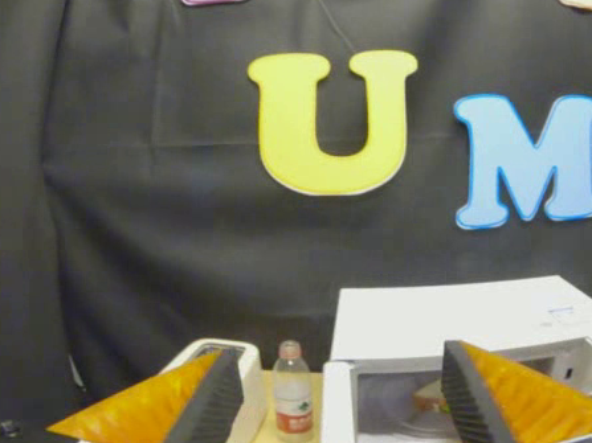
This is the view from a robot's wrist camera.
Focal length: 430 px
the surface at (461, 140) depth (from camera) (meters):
0.84
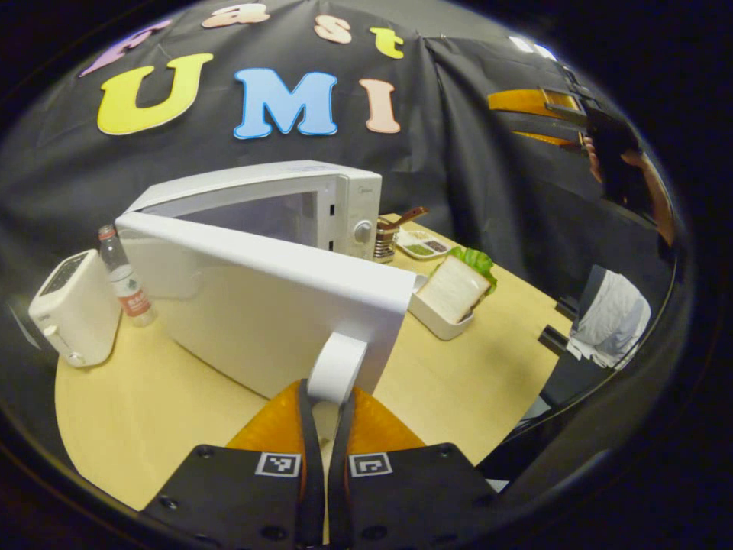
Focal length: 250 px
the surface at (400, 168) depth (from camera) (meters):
0.96
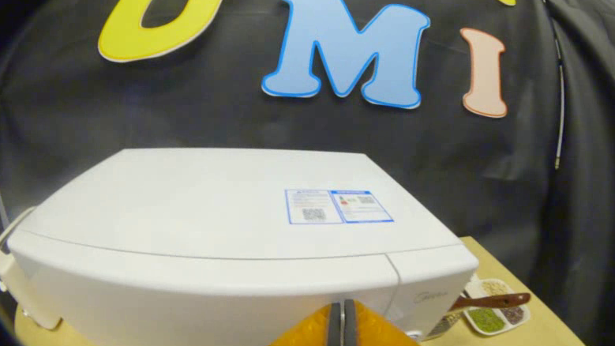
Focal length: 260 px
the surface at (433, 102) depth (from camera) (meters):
0.54
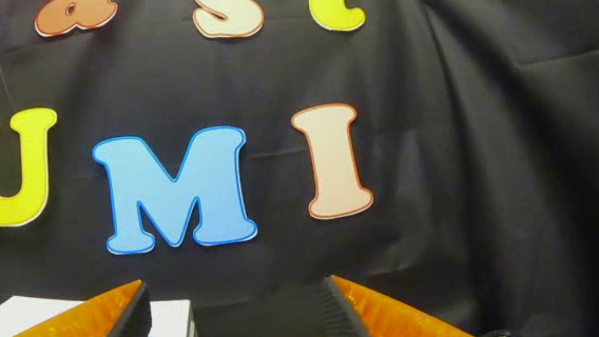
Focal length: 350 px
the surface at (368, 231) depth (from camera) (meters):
0.82
